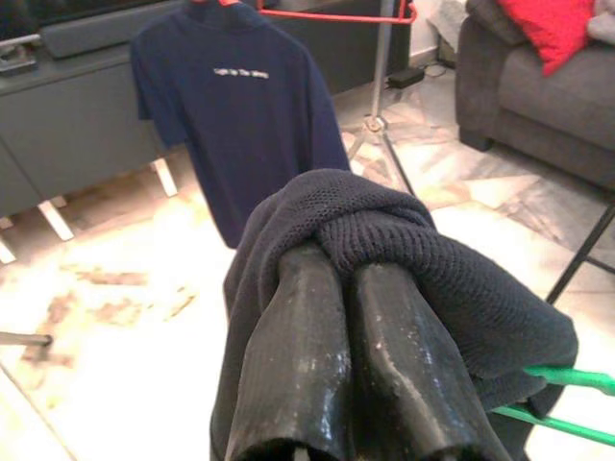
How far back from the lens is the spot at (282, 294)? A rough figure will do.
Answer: 70mm
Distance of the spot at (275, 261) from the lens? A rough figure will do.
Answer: 84mm
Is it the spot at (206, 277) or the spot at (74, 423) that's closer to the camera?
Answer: The spot at (74, 423)
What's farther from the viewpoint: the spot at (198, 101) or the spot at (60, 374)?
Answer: The spot at (60, 374)
